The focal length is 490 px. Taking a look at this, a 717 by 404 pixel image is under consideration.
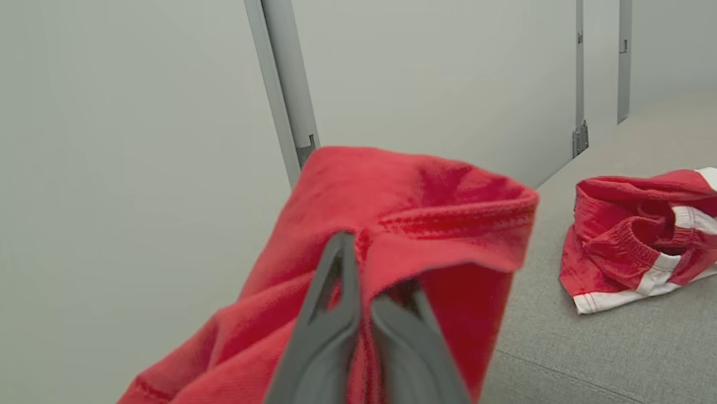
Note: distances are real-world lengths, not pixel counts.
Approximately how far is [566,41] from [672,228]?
3.606 ft

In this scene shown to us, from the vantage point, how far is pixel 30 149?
0.462 meters

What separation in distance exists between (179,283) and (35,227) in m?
0.170

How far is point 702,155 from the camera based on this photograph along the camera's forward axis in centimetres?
72.1

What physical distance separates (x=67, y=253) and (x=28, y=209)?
0.057 m

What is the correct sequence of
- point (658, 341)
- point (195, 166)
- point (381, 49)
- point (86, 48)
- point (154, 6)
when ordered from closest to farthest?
point (658, 341) < point (86, 48) < point (154, 6) < point (195, 166) < point (381, 49)

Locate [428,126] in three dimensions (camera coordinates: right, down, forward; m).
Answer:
(0.134, -0.146, 0.939)

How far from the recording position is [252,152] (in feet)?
2.126

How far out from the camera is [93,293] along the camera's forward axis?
0.517m

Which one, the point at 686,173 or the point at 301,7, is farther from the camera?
the point at 301,7

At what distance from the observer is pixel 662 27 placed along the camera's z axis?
1.302 metres

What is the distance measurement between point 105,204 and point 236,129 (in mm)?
184

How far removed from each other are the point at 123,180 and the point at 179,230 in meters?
0.088

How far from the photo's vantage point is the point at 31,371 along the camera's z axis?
0.480m

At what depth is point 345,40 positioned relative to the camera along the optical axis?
750mm

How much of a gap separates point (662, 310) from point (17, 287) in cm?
60.6

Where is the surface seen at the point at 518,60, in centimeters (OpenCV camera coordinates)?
(39.3, -34.7, 117.9)

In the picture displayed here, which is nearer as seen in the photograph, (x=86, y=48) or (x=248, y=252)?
(x=86, y=48)

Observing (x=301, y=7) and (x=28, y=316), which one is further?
(x=301, y=7)

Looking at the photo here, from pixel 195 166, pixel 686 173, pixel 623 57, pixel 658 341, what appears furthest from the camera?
pixel 623 57

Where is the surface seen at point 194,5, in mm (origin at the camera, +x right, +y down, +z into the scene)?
(-191, -228, 567)

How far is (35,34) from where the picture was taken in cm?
45.5

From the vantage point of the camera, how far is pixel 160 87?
21.55 inches
